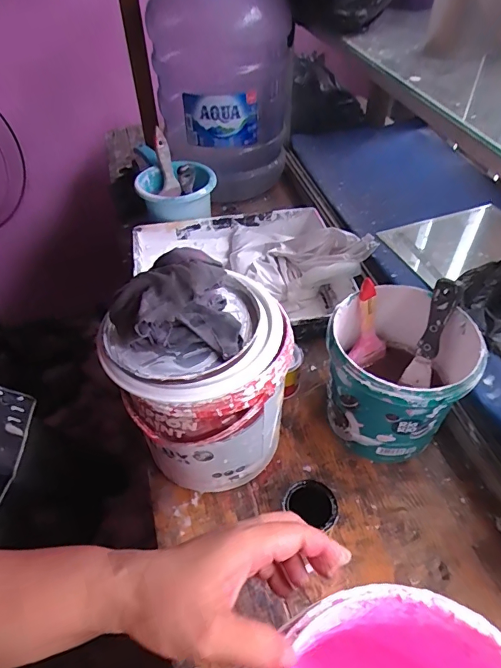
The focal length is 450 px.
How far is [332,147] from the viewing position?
1.10 m

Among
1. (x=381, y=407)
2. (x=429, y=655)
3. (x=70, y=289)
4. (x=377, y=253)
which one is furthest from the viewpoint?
(x=70, y=289)

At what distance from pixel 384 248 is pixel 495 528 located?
449 millimetres

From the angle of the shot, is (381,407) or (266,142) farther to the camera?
(266,142)

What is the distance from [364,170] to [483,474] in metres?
0.73

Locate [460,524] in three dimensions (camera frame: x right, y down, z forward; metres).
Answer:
(0.237, 0.216, 0.503)

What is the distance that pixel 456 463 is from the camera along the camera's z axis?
1.798 feet

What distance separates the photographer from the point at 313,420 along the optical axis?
60.3cm

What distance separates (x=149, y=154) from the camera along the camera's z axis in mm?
890

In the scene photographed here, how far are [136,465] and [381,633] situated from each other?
1.00 m

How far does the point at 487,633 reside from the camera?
0.906ft

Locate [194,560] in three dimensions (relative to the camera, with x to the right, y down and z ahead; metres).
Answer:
(-0.033, 0.133, 0.262)

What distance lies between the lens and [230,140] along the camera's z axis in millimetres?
862

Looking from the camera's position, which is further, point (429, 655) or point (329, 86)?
point (329, 86)

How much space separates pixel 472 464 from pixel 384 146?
32.69 inches

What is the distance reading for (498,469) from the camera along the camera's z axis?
0.53m

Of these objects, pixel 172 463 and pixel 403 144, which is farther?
pixel 403 144

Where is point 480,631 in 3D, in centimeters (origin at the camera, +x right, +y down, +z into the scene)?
(14.3, 18.5, 27.8)

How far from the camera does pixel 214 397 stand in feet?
1.31

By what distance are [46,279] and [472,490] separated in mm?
1304

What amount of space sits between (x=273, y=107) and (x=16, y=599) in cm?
86.3

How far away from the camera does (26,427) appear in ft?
2.52

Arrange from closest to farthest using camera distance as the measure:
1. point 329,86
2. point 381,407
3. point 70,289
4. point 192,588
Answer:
point 192,588 < point 381,407 < point 329,86 < point 70,289
